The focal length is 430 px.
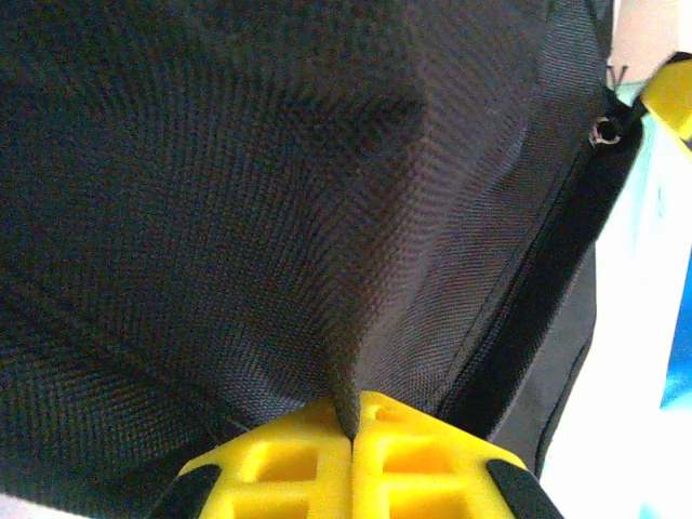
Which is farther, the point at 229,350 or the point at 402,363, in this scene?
the point at 402,363

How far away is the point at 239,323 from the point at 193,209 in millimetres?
26

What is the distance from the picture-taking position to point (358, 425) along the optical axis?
0.246 feet

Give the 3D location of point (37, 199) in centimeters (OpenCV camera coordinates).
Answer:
(-5.2, -1.0, 7.1)

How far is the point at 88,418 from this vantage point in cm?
7.7

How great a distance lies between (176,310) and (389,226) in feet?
0.147

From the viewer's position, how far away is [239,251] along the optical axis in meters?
0.083

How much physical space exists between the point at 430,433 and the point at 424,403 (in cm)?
6.8

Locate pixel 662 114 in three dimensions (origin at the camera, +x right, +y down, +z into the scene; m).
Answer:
(0.131, -0.059, 0.175)

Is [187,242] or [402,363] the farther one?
[402,363]

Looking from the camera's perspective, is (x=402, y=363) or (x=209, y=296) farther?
(x=402, y=363)

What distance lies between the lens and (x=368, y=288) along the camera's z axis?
8.2cm

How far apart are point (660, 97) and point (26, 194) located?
0.223 metres

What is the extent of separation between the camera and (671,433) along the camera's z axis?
616mm

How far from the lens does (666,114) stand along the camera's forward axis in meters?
0.173

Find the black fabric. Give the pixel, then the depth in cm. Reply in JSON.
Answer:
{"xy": [348, 404], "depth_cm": 8.1}

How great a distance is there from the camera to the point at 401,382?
5.08 inches

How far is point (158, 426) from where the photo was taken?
8.5 centimetres
